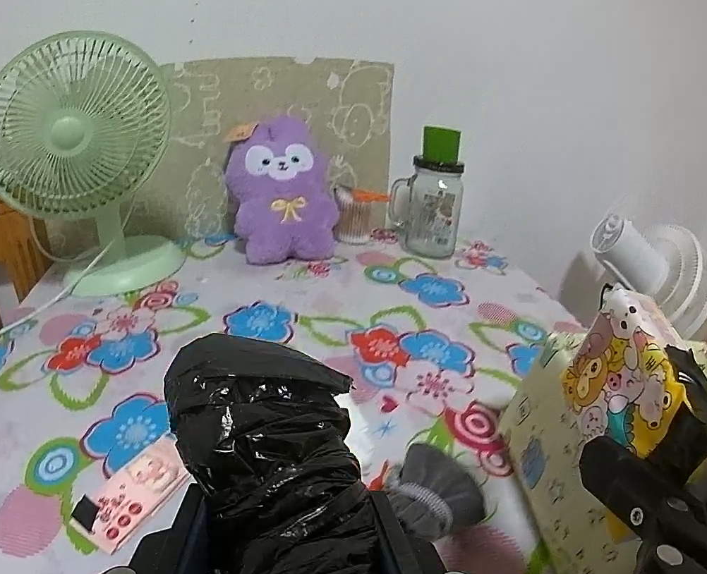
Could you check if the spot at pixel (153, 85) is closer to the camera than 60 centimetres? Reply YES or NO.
YES
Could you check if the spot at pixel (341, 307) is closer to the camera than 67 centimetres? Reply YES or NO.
YES
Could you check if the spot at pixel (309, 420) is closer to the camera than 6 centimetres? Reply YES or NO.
NO
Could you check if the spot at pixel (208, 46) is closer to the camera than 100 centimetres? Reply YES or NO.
YES
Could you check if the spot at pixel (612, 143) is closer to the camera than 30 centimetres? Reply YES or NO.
NO
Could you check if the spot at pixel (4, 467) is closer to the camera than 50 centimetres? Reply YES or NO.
YES
